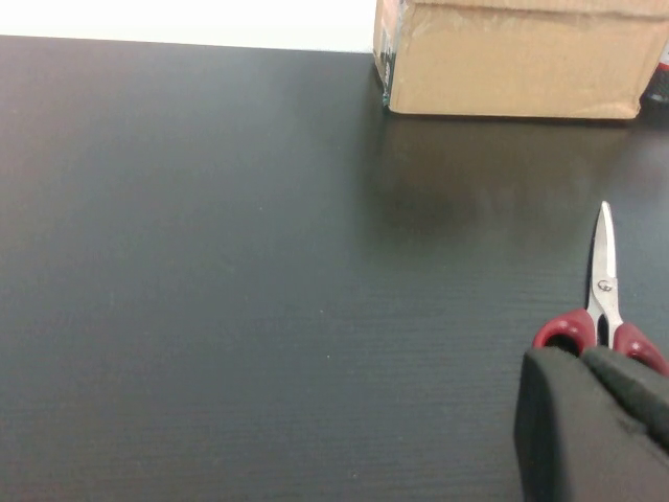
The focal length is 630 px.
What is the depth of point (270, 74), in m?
0.54
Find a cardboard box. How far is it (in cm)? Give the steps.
Position in the image: (512, 58)
Edges: (375, 59), (658, 59)
Apparent size = 658 − 375 = 283 px
Physical size ≈ 21.1 cm
Depth = focal length × physical size ÷ apparent size = 630 × 21.1 ÷ 283 = 47.0 cm
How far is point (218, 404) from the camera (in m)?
0.28
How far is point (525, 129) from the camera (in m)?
0.48
